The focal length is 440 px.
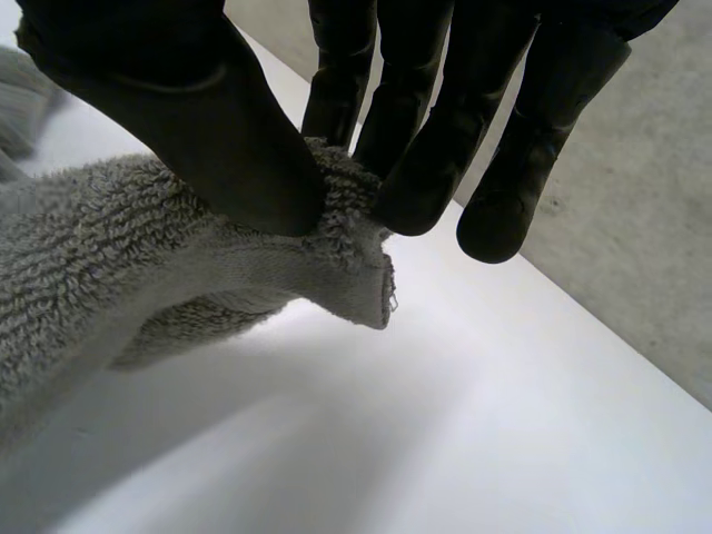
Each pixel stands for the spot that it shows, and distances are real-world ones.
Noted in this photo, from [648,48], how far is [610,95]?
53 mm

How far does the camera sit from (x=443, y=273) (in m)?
0.424

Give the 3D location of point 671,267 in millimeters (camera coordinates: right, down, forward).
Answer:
(350, 5, 476)

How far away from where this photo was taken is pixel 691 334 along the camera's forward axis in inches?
18.70

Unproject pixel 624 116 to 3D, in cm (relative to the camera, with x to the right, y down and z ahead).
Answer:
(30.0, -16.2, 47.8)

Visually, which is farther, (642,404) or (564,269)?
(564,269)

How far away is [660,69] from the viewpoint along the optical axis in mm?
452

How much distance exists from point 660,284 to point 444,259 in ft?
0.836

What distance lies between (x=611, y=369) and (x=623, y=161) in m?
0.230

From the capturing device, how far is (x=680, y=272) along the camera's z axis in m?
0.472

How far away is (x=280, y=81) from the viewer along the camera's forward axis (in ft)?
2.204

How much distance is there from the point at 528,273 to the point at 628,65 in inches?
9.80

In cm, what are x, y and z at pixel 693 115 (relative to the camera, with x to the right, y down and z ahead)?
(34.8, -15.1, 44.3)

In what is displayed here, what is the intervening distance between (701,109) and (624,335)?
0.834ft

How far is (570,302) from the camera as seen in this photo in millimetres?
518

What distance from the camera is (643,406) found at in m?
0.406

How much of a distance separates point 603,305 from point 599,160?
0.561 feet

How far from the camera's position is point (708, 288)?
460 millimetres

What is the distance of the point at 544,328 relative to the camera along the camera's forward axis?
43.6 cm
